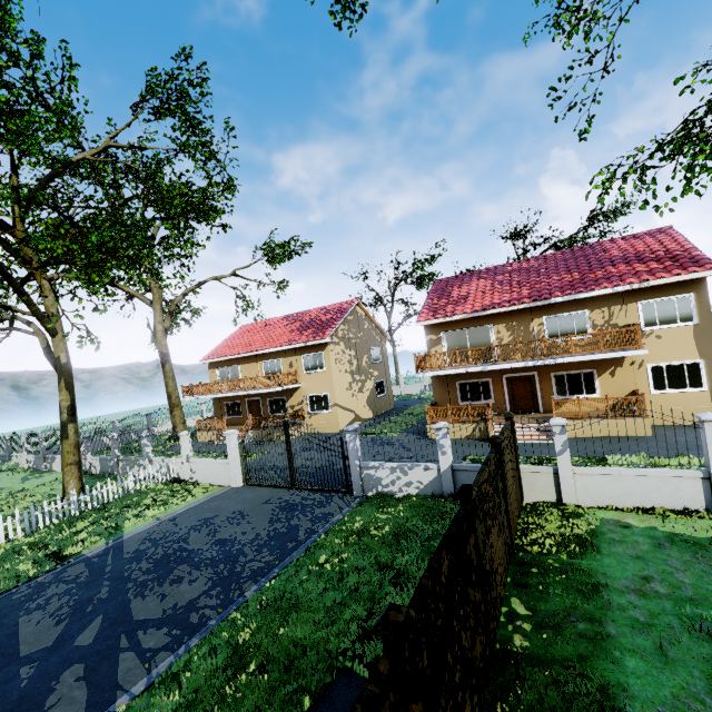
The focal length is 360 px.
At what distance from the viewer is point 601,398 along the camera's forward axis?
637 inches

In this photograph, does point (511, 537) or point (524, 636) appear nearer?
point (524, 636)

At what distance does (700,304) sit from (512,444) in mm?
13257

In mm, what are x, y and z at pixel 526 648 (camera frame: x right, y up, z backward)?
(2591, -4432, -5402)

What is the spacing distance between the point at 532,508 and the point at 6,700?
11403 mm

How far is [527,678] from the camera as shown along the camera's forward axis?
496 centimetres

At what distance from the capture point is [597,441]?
15625 millimetres

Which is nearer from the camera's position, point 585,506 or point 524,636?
point 524,636

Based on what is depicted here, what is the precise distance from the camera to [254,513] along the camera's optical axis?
41.4 ft

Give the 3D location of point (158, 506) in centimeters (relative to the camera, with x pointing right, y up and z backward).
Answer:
(-827, -631, -1491)

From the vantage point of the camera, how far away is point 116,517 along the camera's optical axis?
13.7 meters

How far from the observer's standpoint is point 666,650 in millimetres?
4895

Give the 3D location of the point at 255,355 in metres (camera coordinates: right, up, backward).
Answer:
(-8.19, 0.05, -28.97)

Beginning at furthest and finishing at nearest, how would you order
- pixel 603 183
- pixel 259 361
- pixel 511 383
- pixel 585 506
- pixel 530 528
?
pixel 259 361 → pixel 511 383 → pixel 603 183 → pixel 585 506 → pixel 530 528

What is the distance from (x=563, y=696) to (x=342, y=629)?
344 cm

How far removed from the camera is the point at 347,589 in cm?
776

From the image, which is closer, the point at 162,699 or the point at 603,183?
the point at 162,699

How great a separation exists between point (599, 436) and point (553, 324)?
5909mm

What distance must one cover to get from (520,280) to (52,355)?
81.7 ft

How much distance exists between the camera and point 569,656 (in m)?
5.16

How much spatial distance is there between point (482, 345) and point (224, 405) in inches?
866

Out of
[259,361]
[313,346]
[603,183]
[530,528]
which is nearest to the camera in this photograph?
[530,528]

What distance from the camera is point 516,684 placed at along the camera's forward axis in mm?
4816
